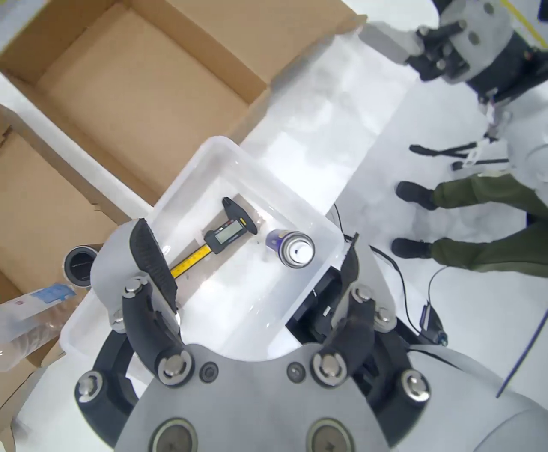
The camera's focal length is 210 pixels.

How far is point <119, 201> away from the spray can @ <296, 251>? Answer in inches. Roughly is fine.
11 in
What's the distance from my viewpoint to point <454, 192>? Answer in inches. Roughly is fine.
35 in
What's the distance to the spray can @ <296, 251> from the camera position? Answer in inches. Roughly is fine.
9 in
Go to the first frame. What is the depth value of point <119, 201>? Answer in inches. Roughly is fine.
12 in
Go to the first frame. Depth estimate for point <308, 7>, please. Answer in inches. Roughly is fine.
13 in
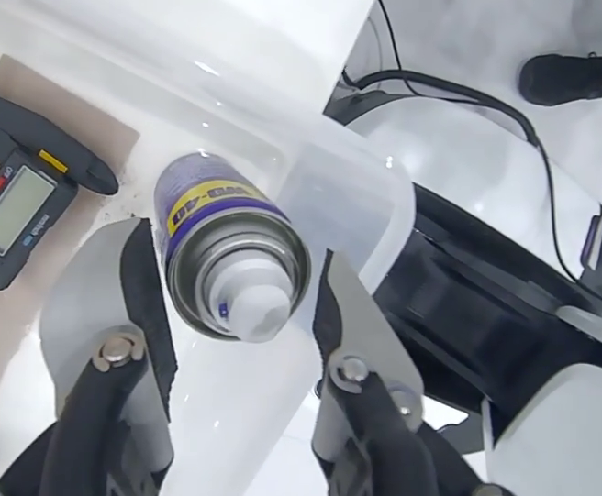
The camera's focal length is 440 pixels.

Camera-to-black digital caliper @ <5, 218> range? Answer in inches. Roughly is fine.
7 in
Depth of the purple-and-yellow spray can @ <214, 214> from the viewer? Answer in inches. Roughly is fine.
5 in
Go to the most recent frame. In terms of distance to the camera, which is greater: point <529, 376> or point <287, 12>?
point <529, 376>
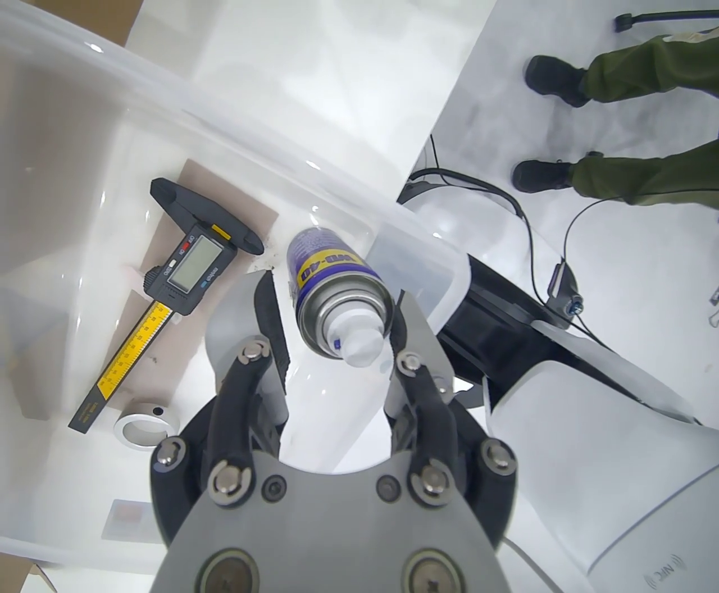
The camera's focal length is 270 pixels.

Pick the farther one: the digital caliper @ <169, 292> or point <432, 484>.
the digital caliper @ <169, 292>
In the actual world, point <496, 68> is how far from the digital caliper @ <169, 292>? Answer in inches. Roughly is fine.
44 in
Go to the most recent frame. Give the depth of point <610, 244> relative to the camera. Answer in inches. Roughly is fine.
44 in
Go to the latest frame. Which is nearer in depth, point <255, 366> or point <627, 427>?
point <255, 366>
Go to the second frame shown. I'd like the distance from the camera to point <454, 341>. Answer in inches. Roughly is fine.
31 in
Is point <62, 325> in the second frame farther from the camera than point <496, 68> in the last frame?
no
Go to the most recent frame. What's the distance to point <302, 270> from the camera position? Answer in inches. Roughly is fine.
5 in
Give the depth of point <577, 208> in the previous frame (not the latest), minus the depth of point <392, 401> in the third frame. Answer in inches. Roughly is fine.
27 in
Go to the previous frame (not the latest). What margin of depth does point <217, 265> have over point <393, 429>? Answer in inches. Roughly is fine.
1 in
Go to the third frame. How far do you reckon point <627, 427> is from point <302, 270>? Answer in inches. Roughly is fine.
15 in
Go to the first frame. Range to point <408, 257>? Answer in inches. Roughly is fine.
43 in
